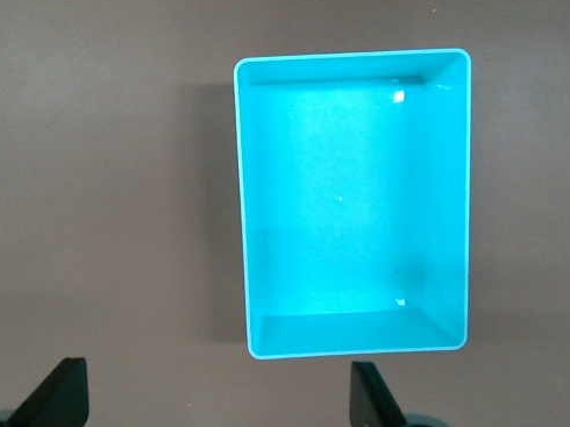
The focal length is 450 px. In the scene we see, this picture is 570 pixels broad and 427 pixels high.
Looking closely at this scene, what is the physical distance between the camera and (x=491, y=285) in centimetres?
60.5

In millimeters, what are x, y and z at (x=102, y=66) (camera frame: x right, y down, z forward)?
(-222, -179, 532)

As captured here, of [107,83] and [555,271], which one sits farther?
[555,271]

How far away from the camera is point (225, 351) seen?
0.594 m

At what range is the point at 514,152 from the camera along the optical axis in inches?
22.87

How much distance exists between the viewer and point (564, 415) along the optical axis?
2.093 feet

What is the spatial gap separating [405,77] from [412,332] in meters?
0.301

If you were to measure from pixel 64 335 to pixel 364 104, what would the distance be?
48.9cm

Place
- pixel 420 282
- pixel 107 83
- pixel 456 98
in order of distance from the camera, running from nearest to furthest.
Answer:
pixel 456 98 < pixel 107 83 < pixel 420 282

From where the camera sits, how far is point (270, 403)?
0.609 meters

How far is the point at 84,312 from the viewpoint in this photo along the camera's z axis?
574 millimetres

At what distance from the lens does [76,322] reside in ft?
1.889

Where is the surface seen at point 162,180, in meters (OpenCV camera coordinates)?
(-0.154, -0.041, 0.556)

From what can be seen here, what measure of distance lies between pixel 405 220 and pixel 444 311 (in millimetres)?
119

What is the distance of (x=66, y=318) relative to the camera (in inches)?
22.60

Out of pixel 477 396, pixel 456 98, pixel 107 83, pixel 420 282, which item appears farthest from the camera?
pixel 477 396

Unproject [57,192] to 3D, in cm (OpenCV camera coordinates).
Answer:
(-28.8, -2.7, 55.0)

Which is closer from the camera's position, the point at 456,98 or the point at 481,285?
the point at 456,98

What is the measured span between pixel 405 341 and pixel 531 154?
0.287 m

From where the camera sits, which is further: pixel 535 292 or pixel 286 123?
pixel 535 292

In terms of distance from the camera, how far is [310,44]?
54.5cm

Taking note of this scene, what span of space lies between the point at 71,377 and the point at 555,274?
632 mm

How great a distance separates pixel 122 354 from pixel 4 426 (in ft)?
1.706
